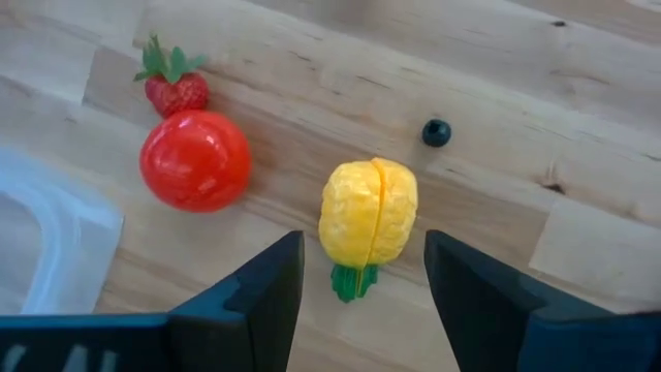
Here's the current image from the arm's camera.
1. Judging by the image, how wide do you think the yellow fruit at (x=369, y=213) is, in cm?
4.6 cm
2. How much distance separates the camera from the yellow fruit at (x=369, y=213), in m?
0.157 m
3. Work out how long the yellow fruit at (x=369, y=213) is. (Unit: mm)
75 mm
